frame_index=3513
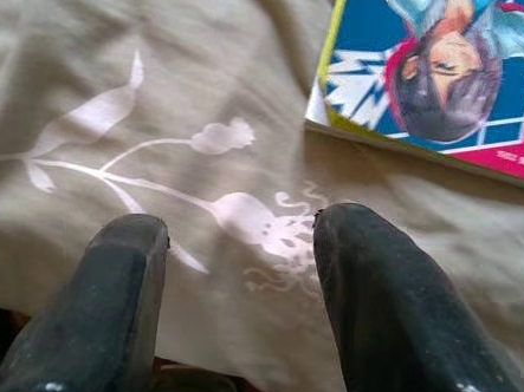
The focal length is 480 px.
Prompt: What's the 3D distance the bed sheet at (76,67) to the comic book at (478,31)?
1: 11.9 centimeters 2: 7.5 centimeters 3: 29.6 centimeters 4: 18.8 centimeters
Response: 4: 18.8 centimeters

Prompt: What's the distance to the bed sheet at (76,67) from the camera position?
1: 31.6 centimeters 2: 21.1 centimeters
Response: 2: 21.1 centimeters

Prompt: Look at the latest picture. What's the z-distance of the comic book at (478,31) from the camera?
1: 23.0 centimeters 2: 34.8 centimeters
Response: 1: 23.0 centimeters

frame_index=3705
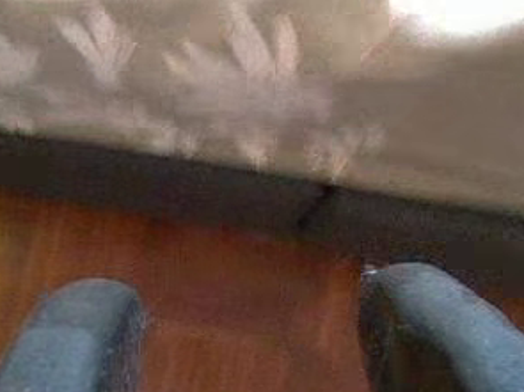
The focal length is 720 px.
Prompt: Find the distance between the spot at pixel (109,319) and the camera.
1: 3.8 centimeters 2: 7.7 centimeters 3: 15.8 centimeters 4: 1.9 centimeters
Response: 2: 7.7 centimeters

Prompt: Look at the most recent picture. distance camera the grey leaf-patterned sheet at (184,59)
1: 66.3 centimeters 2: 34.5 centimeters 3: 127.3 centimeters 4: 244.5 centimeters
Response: 2: 34.5 centimeters

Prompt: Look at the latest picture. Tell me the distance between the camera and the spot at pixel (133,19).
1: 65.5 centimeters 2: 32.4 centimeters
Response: 2: 32.4 centimeters

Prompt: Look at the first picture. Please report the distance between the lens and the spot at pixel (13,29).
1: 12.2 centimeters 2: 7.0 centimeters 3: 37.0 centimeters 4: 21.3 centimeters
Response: 4: 21.3 centimeters

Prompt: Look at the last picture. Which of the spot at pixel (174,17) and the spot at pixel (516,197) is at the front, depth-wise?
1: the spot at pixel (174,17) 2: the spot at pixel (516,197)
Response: 1: the spot at pixel (174,17)

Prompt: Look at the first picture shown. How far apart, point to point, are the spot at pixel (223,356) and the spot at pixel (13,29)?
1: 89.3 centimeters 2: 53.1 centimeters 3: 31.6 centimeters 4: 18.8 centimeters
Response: 4: 18.8 centimeters

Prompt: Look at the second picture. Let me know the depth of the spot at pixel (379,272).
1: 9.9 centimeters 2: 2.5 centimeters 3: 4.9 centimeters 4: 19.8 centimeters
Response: 1: 9.9 centimeters

